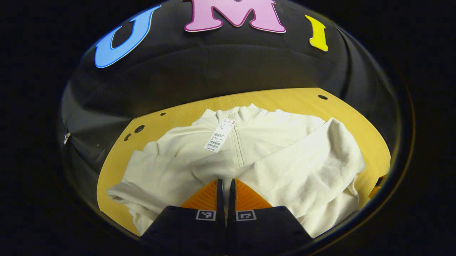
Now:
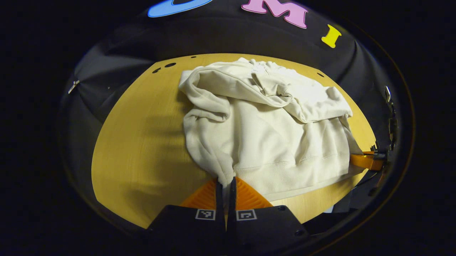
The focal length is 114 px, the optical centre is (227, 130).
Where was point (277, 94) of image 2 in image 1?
hidden
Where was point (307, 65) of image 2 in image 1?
[304, 87]
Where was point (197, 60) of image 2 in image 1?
[164, 121]
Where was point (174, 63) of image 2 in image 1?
[145, 124]
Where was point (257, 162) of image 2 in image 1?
out of view
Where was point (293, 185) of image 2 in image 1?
out of view
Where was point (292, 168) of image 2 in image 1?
out of view
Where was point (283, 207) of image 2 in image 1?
on the gripper
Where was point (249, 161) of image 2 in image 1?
out of view
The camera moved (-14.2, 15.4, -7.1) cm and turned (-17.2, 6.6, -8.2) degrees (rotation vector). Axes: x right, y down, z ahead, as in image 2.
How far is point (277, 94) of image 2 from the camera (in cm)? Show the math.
Match in image 1: hidden, so can't triangulate
Depth ≈ 21.6 cm
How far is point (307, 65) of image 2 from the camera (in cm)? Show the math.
Match in image 1: (304, 87)
Lens distortion: too large to triangulate
Depth ≈ 49.1 cm
